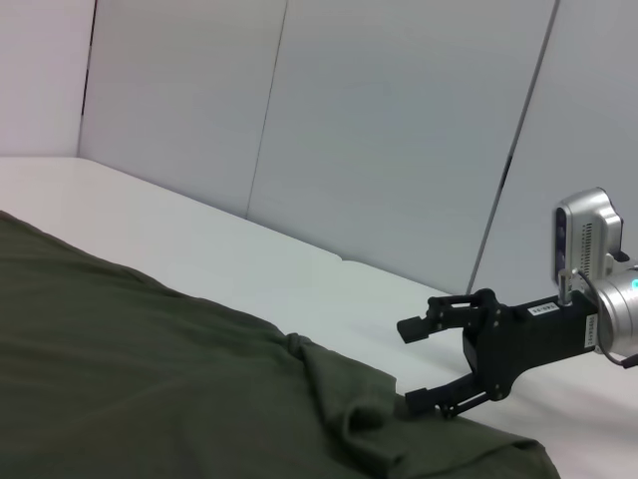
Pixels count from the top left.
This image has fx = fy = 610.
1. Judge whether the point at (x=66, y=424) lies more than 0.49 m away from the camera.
no
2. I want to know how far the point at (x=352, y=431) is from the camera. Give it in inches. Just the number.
17.8
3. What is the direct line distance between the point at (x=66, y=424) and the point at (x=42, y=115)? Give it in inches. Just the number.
32.4
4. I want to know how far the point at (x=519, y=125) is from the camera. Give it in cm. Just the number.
78.6
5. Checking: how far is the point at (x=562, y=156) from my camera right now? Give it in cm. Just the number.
76.7
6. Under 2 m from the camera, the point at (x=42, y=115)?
yes
